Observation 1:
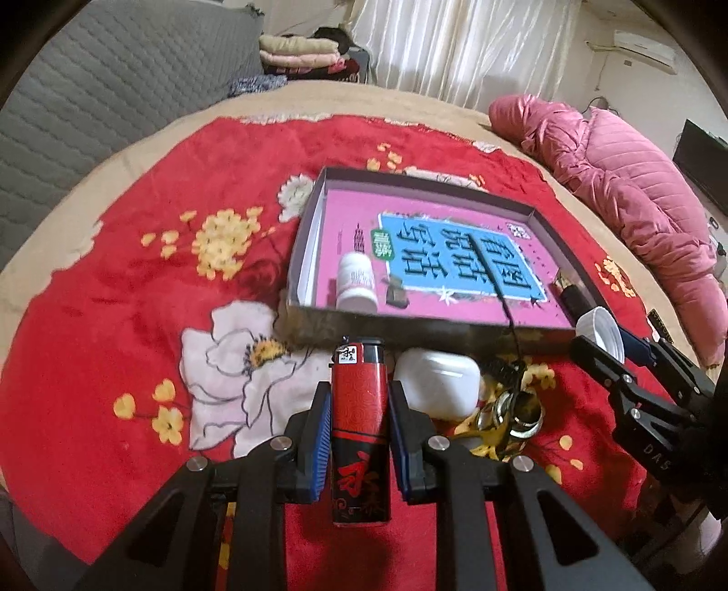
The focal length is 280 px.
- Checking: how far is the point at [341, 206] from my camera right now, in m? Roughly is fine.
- Depth: 0.29 metres.
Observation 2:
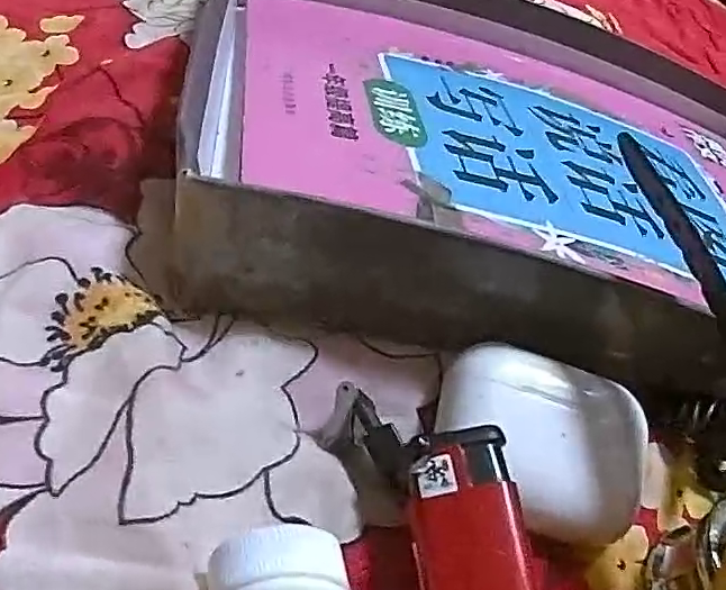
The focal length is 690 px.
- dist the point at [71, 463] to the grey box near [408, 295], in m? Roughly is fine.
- About 0.09 metres apart.
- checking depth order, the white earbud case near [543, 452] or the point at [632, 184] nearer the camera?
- The white earbud case near [543, 452] is nearer the lens.
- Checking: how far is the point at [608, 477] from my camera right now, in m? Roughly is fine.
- The depth is 0.16 metres.
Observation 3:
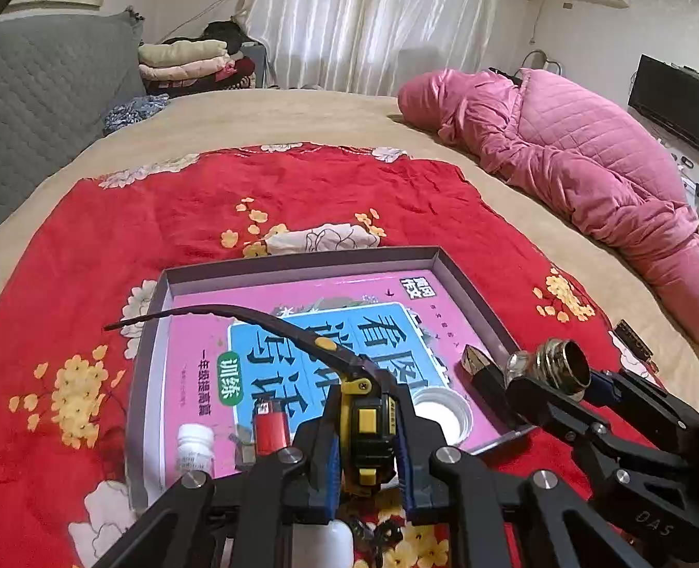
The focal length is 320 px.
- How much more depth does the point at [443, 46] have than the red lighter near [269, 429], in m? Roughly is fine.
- My estimate is 2.03 metres.
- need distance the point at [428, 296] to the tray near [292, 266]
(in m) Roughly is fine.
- ~0.14 metres
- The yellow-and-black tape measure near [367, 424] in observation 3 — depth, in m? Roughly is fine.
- It's 0.08 metres away.
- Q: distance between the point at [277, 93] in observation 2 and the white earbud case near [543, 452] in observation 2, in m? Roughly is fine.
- That's roughly 0.15 metres.
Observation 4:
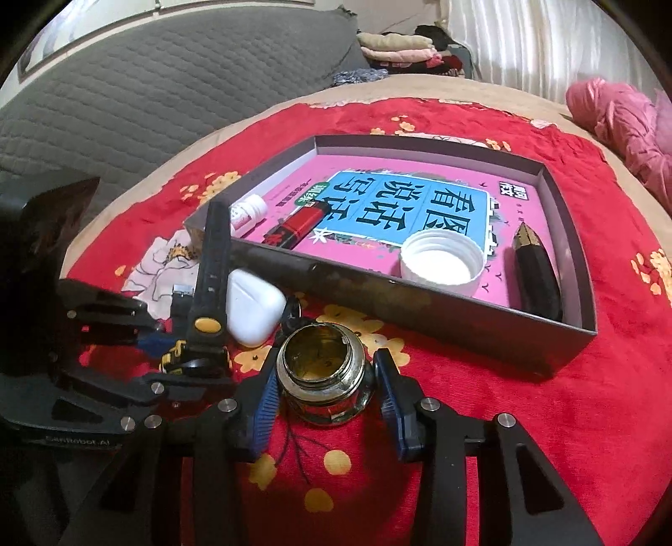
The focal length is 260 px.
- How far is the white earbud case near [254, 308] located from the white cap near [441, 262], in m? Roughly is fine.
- About 0.12 metres, straight-line.
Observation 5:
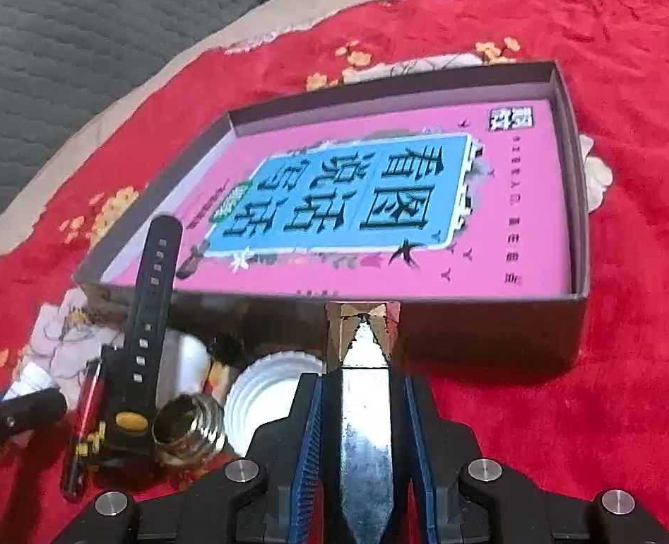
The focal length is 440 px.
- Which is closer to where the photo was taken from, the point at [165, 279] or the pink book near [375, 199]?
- The point at [165, 279] sits closer.
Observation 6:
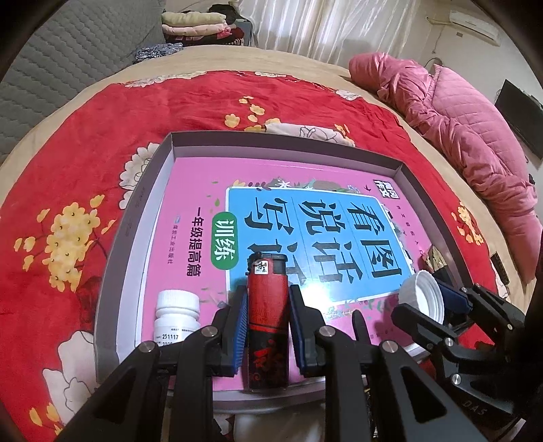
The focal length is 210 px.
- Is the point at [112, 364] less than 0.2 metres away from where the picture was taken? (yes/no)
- yes
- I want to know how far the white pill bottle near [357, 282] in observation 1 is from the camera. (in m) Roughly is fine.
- Roughly 0.18 metres from the viewpoint.
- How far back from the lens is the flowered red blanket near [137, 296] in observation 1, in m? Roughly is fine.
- Its depth is about 0.17 metres.
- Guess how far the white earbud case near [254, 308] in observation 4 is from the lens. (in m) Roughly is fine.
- About 0.16 metres from the camera.
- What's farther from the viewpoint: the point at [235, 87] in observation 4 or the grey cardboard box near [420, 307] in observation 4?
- The point at [235, 87] in observation 4 is more distant.
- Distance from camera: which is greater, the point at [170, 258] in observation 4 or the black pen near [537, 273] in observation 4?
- The more distant is the point at [170, 258] in observation 4.
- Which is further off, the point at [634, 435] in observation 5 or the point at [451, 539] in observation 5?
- the point at [634, 435] in observation 5
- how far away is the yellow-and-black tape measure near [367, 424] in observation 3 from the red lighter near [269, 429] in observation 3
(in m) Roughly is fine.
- It's about 0.13 metres.
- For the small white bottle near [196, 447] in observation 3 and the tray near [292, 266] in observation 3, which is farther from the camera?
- the tray
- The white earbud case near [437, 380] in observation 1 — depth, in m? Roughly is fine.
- The white earbud case near [437, 380] in observation 1 sits about 0.17 metres away.
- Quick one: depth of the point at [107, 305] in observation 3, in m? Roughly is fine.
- 0.26 metres or so.
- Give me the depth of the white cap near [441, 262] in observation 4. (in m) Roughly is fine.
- About 0.15 metres from the camera.
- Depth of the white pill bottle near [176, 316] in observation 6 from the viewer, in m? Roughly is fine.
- The camera is 0.09 metres from the white pill bottle near [176, 316] in observation 6.
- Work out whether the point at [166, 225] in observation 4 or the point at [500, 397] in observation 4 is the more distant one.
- The point at [166, 225] in observation 4 sits farther back.
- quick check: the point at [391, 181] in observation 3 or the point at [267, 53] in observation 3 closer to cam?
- It's the point at [391, 181] in observation 3.
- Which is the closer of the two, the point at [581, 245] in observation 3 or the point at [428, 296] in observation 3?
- The point at [428, 296] in observation 3 is nearer.
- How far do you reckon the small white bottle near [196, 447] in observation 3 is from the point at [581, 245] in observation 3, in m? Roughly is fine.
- The distance is about 0.72 metres.
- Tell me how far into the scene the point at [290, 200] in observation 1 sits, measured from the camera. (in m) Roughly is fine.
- 0.28 metres.
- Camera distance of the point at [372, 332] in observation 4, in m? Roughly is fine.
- 0.14 metres from the camera.
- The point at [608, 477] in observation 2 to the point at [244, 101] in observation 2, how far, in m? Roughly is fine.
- Around 0.16 metres, point to point.
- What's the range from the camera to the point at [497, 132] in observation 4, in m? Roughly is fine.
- It's 0.32 metres away.
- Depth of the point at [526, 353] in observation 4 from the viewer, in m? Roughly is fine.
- Roughly 0.10 metres.
